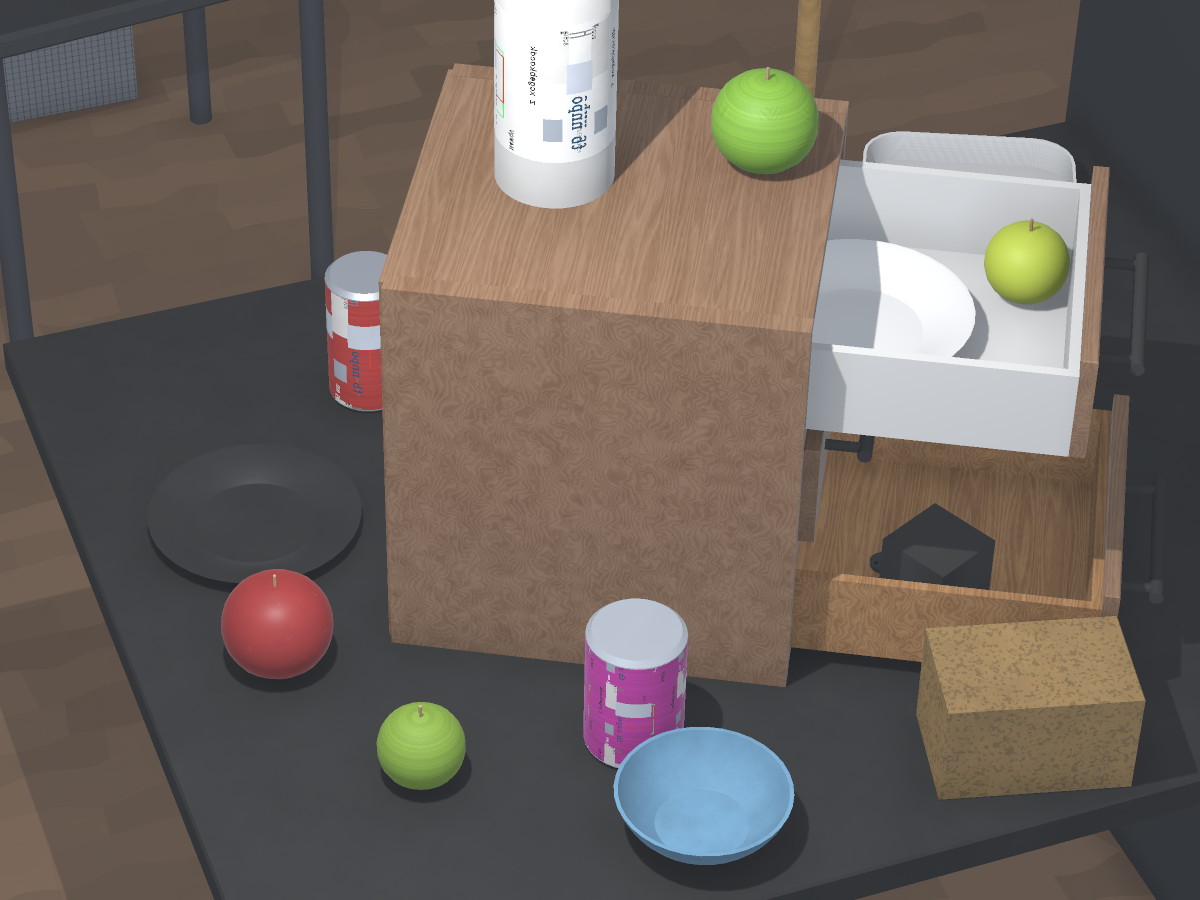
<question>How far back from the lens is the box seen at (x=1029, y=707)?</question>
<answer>I'd say 2.43 metres.</answer>
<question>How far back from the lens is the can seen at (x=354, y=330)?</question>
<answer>I'd say 2.76 metres.</answer>
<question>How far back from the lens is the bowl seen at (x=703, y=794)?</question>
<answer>I'd say 2.48 metres.</answer>
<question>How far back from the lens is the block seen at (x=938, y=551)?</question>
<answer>I'd say 2.57 metres.</answer>
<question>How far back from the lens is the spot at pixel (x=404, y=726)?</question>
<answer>I'd say 2.45 metres.</answer>
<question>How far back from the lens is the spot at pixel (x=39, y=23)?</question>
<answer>I'd say 3.70 metres.</answer>
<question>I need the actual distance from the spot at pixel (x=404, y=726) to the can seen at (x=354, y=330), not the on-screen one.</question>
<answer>0.43 metres or so.</answer>
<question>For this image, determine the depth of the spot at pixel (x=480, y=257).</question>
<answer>About 2.42 metres from the camera.</answer>
